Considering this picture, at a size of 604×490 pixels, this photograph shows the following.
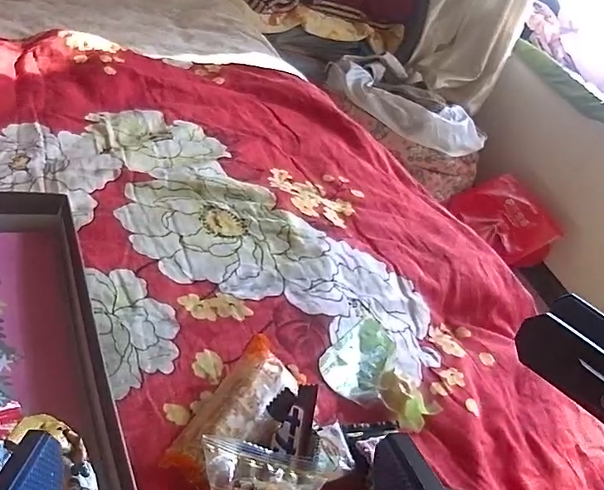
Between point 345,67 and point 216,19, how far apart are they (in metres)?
0.689

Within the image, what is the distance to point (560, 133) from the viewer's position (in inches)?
62.67

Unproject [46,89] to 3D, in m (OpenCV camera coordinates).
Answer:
(-0.285, -0.188, 0.520)

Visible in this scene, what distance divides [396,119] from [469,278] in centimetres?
108.2

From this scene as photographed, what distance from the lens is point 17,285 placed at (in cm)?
29.4

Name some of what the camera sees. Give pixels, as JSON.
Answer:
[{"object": "tray", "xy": [100, 349]}]

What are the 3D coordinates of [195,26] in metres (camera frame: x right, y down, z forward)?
(-0.203, -0.454, 0.969)

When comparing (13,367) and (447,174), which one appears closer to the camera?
(13,367)

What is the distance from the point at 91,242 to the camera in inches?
14.15

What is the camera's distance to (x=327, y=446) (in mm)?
286

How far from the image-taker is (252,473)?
0.734ft

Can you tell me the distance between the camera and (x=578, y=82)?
1.527 meters

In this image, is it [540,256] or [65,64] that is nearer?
[65,64]

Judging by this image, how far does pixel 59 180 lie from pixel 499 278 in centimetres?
44.5

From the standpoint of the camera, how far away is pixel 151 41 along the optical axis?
802 mm

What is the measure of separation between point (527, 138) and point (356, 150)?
1.274 m

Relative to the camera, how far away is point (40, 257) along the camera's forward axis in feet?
1.046

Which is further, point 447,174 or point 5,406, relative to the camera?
point 447,174
